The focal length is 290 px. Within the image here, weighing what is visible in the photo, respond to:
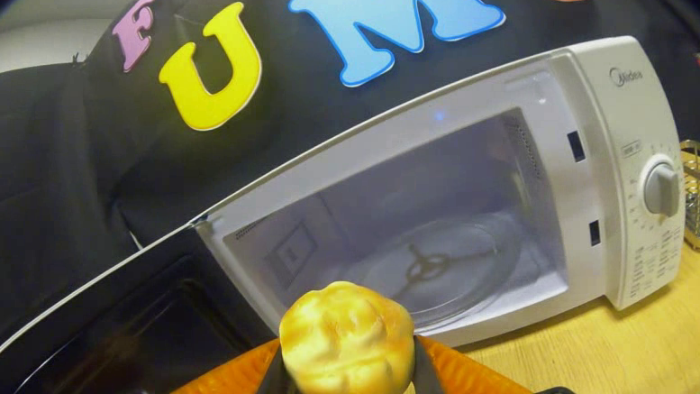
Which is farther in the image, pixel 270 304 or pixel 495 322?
pixel 270 304

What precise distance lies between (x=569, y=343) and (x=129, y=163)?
3.386 ft

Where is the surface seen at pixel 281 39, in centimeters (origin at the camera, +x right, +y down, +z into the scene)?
(-13.3, -36.4, 49.9)

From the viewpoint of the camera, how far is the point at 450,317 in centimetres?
23.7

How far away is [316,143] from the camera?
1.775 ft

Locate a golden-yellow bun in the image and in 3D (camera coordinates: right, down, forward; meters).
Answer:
(348, 347), at (-0.001, 0.070, 0.106)

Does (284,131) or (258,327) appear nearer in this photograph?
(258,327)

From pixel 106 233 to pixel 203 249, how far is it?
2.557 feet

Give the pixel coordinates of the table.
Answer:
[621,357]

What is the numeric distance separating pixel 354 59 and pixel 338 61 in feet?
0.100

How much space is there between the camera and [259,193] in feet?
0.715

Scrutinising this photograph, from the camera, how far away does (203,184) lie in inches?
25.18

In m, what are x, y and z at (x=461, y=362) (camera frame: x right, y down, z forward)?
(0.048, 0.080, 0.100)

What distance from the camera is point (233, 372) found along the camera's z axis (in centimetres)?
9.3

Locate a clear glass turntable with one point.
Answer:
(437, 263)

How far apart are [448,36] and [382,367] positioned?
52.7cm

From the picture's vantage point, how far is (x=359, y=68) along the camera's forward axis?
478 mm

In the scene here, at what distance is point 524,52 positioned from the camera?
1.248 ft

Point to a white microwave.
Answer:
(613, 150)

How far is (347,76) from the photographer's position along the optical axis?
0.488 m
